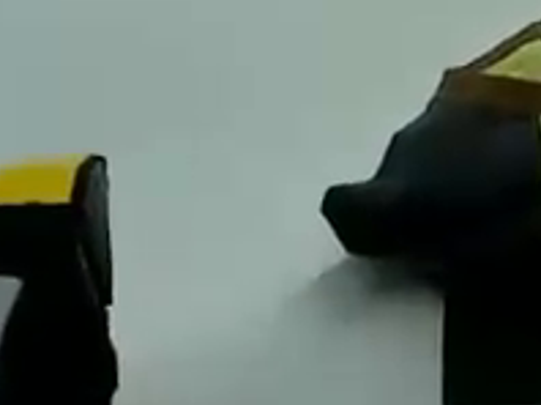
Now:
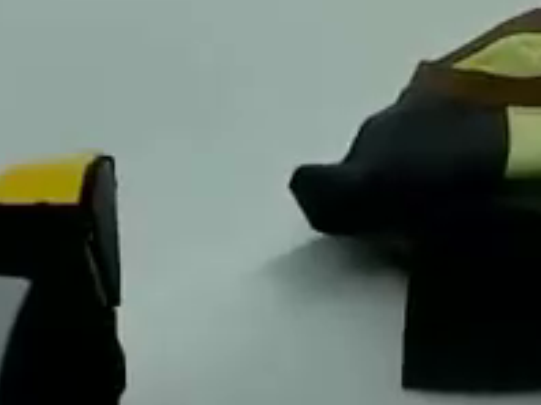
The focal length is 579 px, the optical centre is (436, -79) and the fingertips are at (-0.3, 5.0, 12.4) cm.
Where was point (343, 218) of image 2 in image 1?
[376, 239]
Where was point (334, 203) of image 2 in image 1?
[368, 224]
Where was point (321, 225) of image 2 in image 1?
[353, 247]
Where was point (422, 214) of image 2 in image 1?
[457, 230]
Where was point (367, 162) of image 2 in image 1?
[401, 179]
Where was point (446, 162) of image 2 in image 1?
[482, 176]
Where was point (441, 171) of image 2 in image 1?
[477, 185]
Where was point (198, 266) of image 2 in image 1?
[224, 292]
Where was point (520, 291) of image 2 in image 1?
out of view
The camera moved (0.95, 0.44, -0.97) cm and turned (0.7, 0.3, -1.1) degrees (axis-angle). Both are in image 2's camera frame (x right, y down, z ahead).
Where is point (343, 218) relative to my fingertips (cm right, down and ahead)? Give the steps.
In image 1: (376, 239)
Lens distortion: too large to triangulate
Depth by eye: about 17.7 cm
Right of the camera: about -3.2 cm
Down from the camera: about 10.1 cm
Offset = (right, down, depth) - fingertips = (-3.2, 10.1, 17.7) - (-0.3, 5.0, 12.4) = (-2.9, 5.1, 5.3) cm
Would the fingertips close on that exact spot? no
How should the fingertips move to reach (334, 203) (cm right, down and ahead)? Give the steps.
In image 1: (368, 224)
Lens distortion: too large to triangulate
Depth by eye: about 17.6 cm
Right of the camera: about -3.4 cm
Down from the camera: about 9.5 cm
Offset = (right, down, depth) - fingertips = (-3.4, 9.5, 17.6) - (-0.3, 5.0, 12.4) = (-3.1, 4.5, 5.2) cm
Would the fingertips close on that exact spot? no
